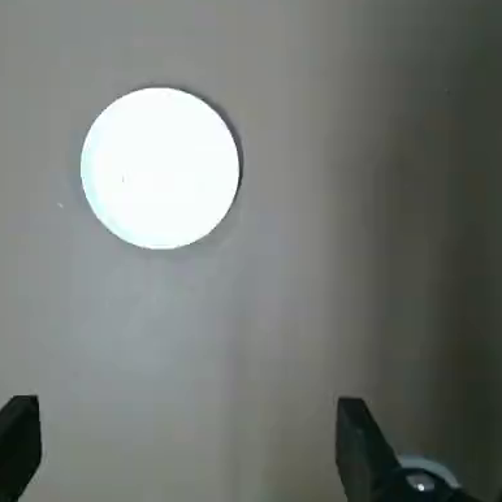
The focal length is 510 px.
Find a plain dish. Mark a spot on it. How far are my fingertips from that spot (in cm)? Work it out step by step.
Where the fingertips would meet: pixel (191, 405), depth ≈ 15.6 cm
Plain dish: pixel (160, 168), depth ≈ 59.1 cm
Ahead = object depth − fingertip depth = 59.1 − 15.6 = 43.5 cm
Right of the fingertips ≈ -5.9 cm
Down from the fingertips ≈ -13.6 cm
Straight-line distance = √(ahead² + right² + down²) = √(43.5² + (-5.9)² + (-13.6)²) = 46.0 cm
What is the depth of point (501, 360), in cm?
60.6
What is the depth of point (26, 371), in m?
0.649
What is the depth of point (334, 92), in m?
0.572
